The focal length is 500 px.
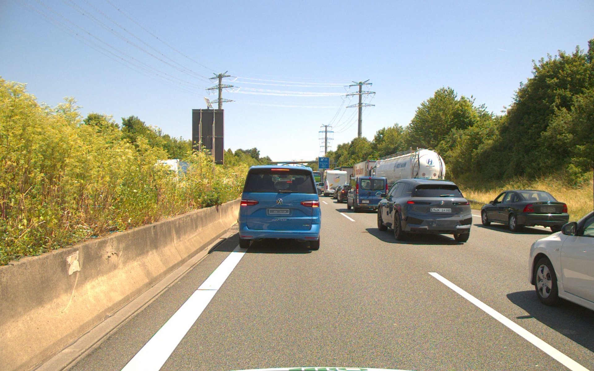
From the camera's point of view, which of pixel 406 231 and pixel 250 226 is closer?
pixel 250 226

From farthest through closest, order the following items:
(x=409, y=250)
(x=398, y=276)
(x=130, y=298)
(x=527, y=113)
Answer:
(x=527, y=113) > (x=409, y=250) > (x=398, y=276) > (x=130, y=298)

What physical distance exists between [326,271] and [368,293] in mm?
1770

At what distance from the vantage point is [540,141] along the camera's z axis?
41154 millimetres

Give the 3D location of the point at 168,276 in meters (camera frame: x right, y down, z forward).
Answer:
(-2.24, 1.50, 8.39)

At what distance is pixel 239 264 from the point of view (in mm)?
9439

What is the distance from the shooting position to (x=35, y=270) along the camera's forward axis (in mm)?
4543

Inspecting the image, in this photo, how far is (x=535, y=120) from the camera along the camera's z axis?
4283cm

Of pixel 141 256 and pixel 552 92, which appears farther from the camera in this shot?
pixel 552 92

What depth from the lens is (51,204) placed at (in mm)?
5551

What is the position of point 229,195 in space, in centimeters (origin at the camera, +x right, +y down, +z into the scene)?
(-261, 46, 1797)

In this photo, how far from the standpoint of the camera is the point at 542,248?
22.2ft

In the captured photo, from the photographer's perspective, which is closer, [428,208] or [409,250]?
[409,250]

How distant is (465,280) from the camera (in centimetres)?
807

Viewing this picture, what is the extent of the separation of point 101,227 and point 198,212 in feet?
18.0

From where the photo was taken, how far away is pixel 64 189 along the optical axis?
5818mm

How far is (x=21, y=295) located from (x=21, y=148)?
1.50m

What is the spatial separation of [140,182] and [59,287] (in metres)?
3.74

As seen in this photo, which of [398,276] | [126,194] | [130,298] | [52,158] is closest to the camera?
[52,158]

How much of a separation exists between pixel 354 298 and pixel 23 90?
180 inches

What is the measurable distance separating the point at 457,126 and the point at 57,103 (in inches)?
2799

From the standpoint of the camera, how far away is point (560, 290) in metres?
6.26

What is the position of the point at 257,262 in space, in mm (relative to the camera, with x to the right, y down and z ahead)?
(-867, 1476, 9711)
